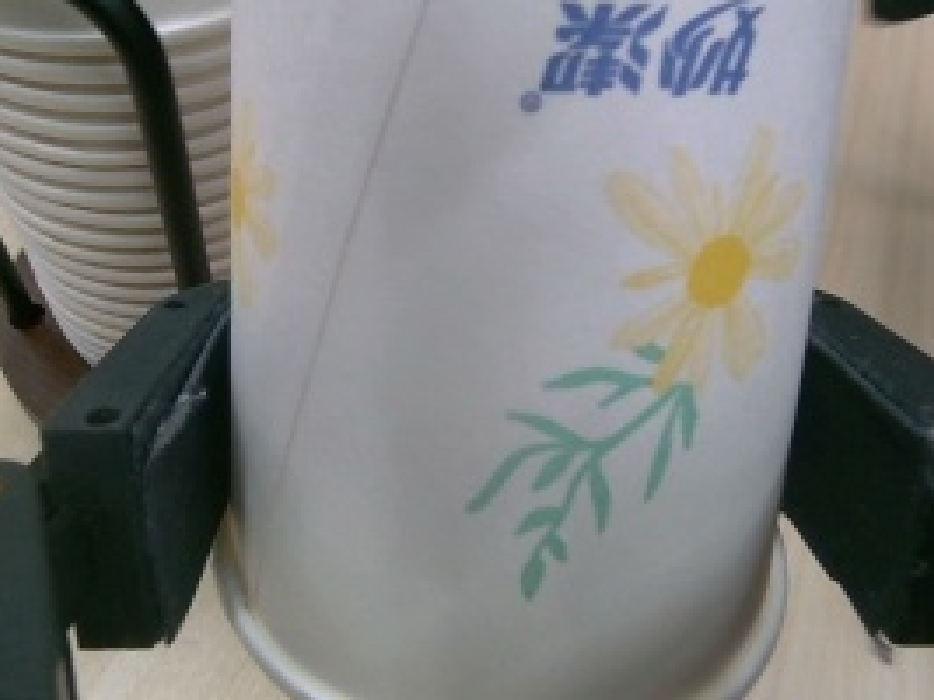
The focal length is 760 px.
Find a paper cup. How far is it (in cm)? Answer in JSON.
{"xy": [540, 40], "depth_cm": 4.6}
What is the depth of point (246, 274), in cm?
6.4
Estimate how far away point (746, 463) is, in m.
0.060
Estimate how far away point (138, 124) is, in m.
0.128
